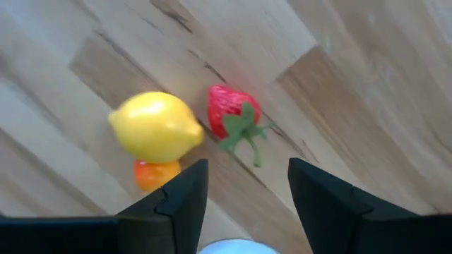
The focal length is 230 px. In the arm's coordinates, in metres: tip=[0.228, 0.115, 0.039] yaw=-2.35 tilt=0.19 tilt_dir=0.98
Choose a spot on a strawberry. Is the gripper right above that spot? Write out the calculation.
Strawberry: pixel (232, 112)
Where the gripper would land: (261, 127)
Error right in the picture ≈ -0.015 m
Error up in the picture ≈ 0.019 m
Picture right, in the arm's axes = (cos(yaw), sin(yaw)) = (cos(-2.35), sin(-2.35)) = (-0.703, -0.711)
Picture up, in the arm's axes = (-sin(yaw), cos(yaw)) = (0.711, -0.703)
Move = error right × picture right + error up × picture up = -0.015 × (-0.703, -0.711) + 0.019 × (0.711, -0.703) = (0.024, -0.003) m
New position = tip + move = (0.228, 0.115) + (0.024, -0.003) = (0.252, 0.112) m
Distance to move = √(0.024² + (-0.003)²) = 0.024 m
Lined up (within 0.02 m)? 0.024 ≥ 0.02, so no
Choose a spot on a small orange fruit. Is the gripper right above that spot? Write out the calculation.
Small orange fruit: pixel (157, 173)
Where the gripper would land: (261, 127)
Error right in the picture ≈ -0.064 m
Error up in the picture ≈ -0.026 m
Picture right, in the arm's axes = (cos(yaw), sin(yaw)) = (cos(-2.35), sin(-2.35)) = (-0.703, -0.711)
Picture up, in the arm's axes = (-sin(yaw), cos(yaw)) = (0.711, -0.703)
Move = error right × picture right + error up × picture up = -0.064 × (-0.703, -0.711) + (-0.026) × (0.711, -0.703) = (0.027, 0.064) m
New position = tip + move = (0.228, 0.115) + (0.027, 0.064) = (0.255, 0.179) m
Distance to move = √(0.027² + 0.064²) = 0.069 m
Lined up (within 0.02 m)? 0.069 ≥ 0.02, so no
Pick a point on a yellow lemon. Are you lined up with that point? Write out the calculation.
Yellow lemon: pixel (156, 127)
Where the gripper would land: (261, 127)
Error right in the picture ≈ -0.056 m
Error up in the picture ≈ 0.010 m
Picture right, in the arm's axes = (cos(yaw), sin(yaw)) = (cos(-2.35), sin(-2.35)) = (-0.703, -0.711)
Picture up, in the arm's axes = (-sin(yaw), cos(yaw)) = (0.711, -0.703)
Move = error right × picture right + error up × picture up = -0.056 × (-0.703, -0.711) + 0.010 × (0.711, -0.703) = (0.046, 0.033) m
New position = tip + move = (0.228, 0.115) + (0.046, 0.033) = (0.274, 0.148) m
Distance to move = √(0.046² + 0.033²) = 0.057 m
Lined up (within 0.02 m)? 0.057 ≥ 0.02, so no
